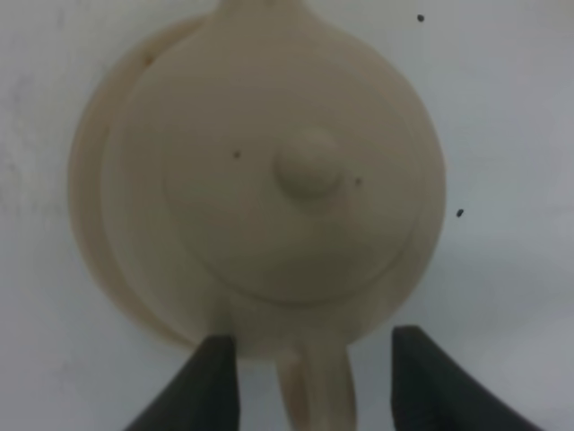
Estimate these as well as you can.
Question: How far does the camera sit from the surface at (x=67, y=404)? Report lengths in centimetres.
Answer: 17 centimetres

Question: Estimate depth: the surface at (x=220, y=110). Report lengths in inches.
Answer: 6 inches

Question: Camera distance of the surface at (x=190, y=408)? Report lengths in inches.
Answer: 3 inches

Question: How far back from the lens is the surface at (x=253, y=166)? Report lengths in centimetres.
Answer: 16 centimetres

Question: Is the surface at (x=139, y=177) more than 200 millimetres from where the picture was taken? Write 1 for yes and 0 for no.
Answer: 0

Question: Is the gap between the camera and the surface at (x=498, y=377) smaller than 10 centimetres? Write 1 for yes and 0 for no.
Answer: 0

